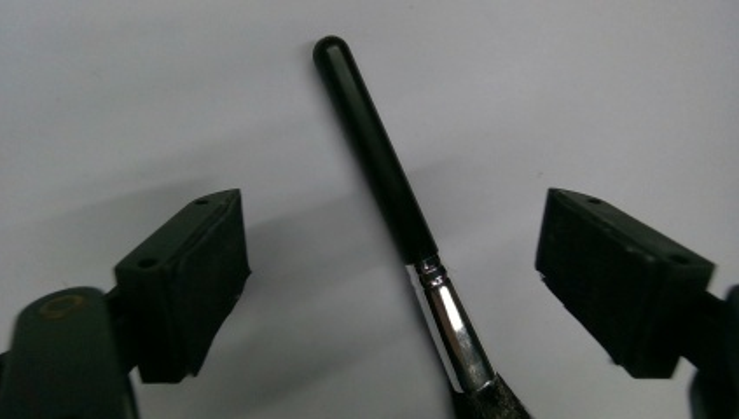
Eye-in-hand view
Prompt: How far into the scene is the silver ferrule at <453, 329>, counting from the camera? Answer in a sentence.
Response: It's about 4.7 inches away.

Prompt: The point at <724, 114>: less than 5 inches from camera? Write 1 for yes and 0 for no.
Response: 0

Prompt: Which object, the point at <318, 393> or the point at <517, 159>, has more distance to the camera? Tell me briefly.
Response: Farther: the point at <517, 159>

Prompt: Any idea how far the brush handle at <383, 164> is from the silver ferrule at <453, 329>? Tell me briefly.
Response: Somewhere around 2.2 inches.

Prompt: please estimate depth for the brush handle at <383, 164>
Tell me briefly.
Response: Maybe 4.6 inches.

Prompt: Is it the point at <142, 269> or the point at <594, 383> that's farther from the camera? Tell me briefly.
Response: The point at <594, 383>, I'd say.

